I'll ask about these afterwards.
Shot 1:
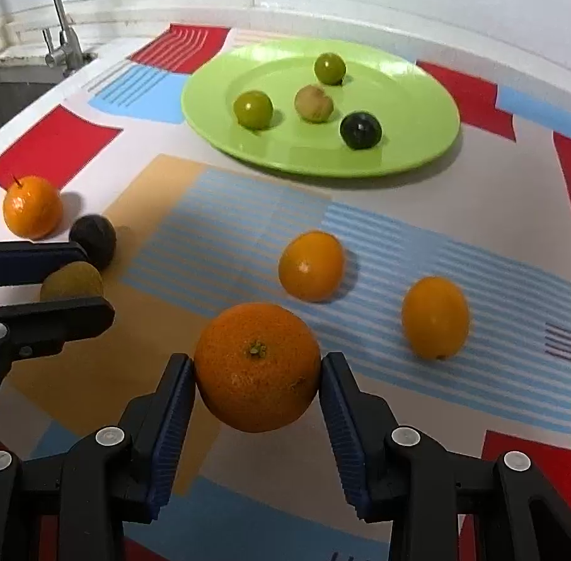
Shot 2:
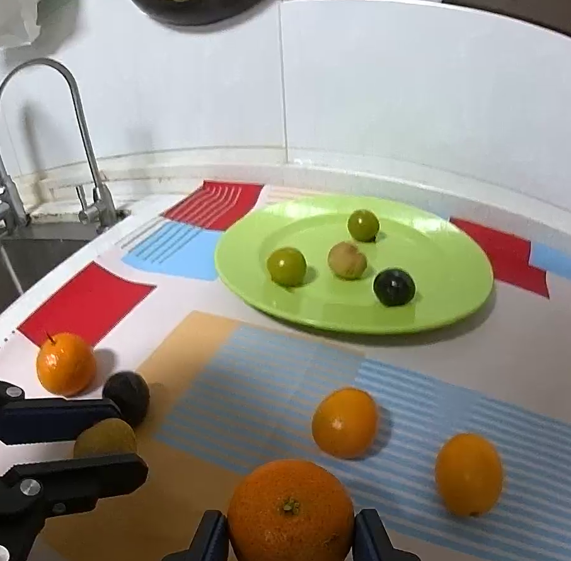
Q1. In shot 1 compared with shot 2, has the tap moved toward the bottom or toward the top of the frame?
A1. toward the top

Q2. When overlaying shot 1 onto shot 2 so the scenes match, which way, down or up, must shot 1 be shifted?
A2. down

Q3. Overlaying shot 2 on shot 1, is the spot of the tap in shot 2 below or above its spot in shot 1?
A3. below

